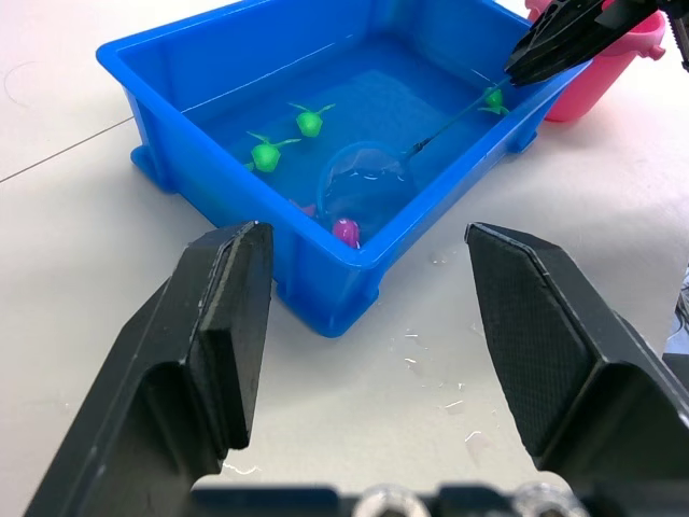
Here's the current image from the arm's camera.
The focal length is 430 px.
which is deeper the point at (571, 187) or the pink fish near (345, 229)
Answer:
the point at (571, 187)
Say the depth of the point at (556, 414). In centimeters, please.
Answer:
6.2 centimeters
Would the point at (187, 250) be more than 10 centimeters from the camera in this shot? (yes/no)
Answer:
no
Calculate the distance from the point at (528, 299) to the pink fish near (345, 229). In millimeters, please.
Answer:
178 millimeters
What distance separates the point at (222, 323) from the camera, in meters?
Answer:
0.058 meters
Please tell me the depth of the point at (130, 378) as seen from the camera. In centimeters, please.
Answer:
5.3 centimeters
